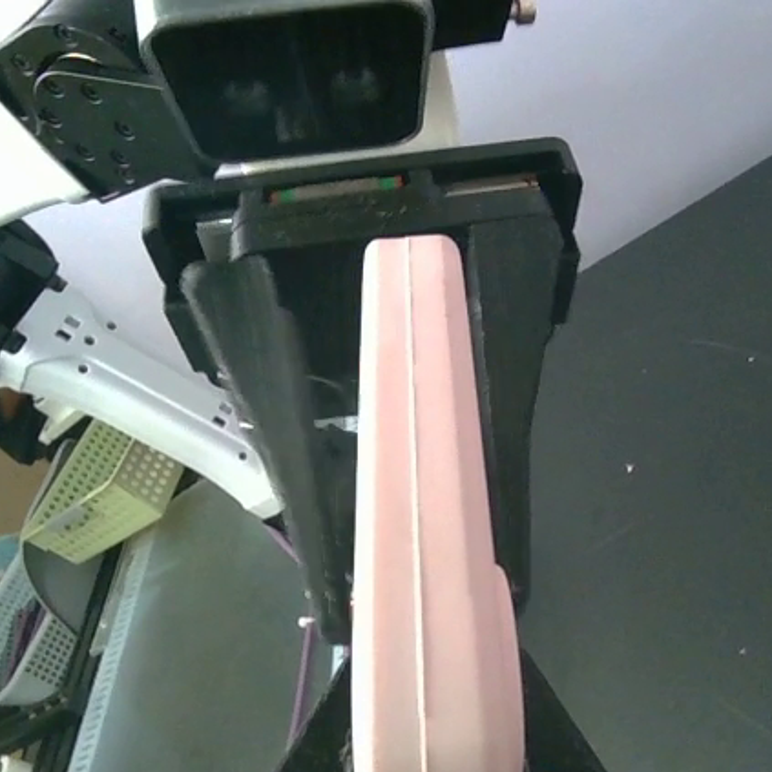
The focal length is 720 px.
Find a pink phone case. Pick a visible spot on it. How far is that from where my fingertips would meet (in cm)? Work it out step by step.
Where the fingertips would meet: at (436, 688), depth ≈ 9.6 cm
Pink phone case: at (433, 656), depth ≈ 7.2 cm
Ahead = object depth − fingertip depth = 7.2 − 9.6 = -2.4 cm
Right of the fingertips ≈ -0.1 cm
Down from the fingertips ≈ -1.2 cm
Straight-line distance = √(ahead² + right² + down²) = √((-2.4)² + (-0.1)² + (-1.2)²) = 2.7 cm
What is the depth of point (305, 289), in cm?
16.1
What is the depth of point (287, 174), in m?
0.160
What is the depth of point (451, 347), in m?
0.097
